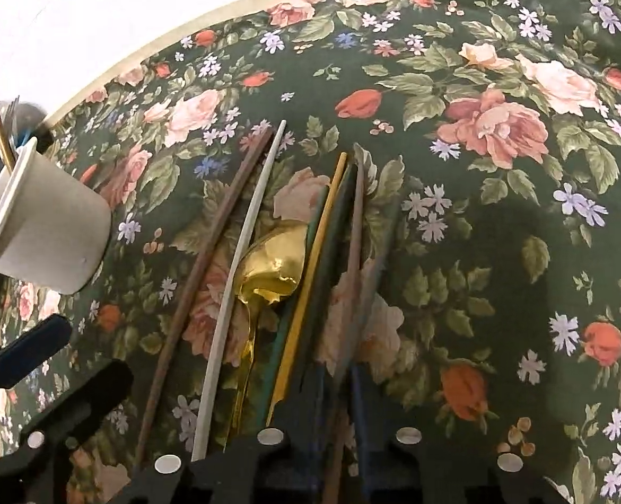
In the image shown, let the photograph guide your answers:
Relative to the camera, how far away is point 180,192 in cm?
19.7

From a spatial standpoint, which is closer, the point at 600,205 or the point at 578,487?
the point at 578,487

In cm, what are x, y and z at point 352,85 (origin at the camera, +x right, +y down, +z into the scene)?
(2.5, -10.5, 18.5)

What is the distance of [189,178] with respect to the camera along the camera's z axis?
0.654 ft

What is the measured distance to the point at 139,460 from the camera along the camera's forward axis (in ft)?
0.450

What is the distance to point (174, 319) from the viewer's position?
6.28 inches

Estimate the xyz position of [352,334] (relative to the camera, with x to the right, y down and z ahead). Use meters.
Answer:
(0.017, 0.032, 0.124)

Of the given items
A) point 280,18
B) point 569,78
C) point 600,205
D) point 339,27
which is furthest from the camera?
point 280,18

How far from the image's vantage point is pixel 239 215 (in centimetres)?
17.3

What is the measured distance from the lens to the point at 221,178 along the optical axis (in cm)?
18.8

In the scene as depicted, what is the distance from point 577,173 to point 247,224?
16.9cm

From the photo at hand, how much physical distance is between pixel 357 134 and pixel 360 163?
2.1 cm

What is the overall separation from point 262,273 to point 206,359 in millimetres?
51

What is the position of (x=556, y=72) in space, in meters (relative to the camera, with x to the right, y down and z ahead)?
(0.156, -0.127, 0.146)

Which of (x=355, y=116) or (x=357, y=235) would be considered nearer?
(x=357, y=235)

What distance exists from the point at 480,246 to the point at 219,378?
129 mm

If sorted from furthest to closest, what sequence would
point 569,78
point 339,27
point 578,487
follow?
point 339,27 → point 569,78 → point 578,487

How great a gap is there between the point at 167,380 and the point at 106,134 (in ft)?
0.911

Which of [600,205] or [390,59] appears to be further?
[390,59]

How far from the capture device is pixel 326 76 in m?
0.196

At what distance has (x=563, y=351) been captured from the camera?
89 millimetres

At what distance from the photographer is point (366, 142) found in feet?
0.530

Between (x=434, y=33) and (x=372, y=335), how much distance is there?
21.3cm
